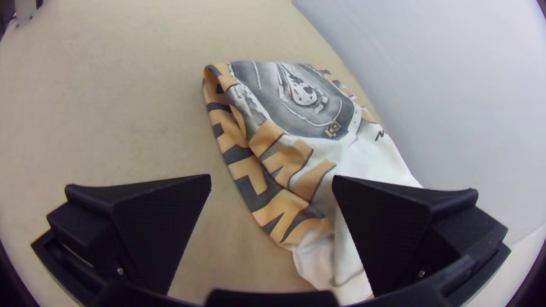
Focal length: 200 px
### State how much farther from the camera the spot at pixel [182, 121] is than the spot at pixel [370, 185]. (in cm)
10.8

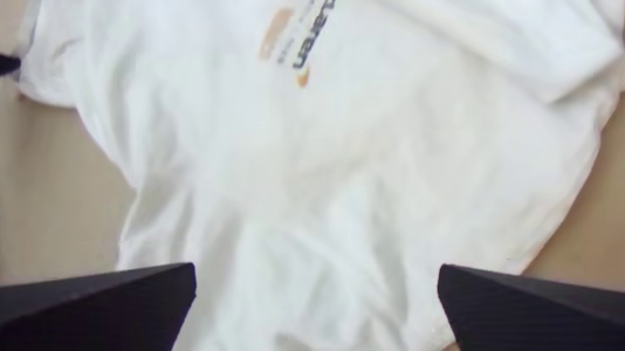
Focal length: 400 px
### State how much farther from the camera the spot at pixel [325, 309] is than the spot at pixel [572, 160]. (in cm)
6.1

